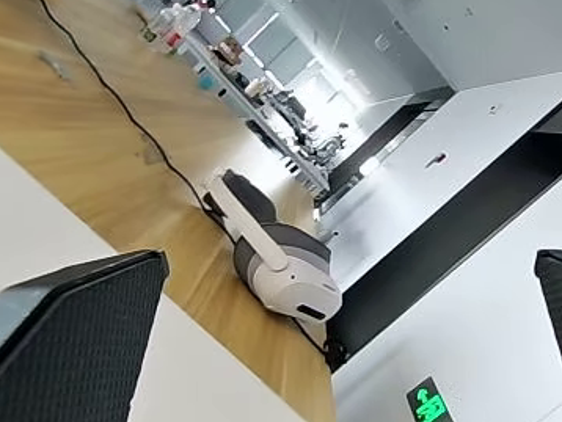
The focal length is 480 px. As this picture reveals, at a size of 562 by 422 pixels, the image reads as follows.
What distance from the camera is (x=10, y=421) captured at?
2.48 inches

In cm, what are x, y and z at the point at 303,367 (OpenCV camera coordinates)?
(2.9, 20.1, 60.4)

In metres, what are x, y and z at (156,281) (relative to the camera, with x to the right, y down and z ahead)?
(-0.026, 0.015, 0.104)

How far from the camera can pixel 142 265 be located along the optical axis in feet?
0.32

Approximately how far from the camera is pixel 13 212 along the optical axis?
0.41 m

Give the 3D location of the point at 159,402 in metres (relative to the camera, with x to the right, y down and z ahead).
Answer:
(-0.088, 0.141, 0.364)

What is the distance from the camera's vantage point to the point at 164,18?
1614mm

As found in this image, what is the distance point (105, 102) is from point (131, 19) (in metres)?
0.88

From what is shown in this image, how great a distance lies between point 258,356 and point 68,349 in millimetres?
480

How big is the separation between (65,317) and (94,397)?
0.02 metres

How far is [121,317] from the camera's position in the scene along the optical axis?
90 millimetres

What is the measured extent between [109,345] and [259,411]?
0.40 m

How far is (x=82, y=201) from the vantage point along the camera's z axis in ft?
1.66

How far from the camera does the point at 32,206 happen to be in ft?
1.42

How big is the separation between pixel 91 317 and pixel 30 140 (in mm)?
496

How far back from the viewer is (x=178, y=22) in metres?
1.64

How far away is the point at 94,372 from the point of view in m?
0.08
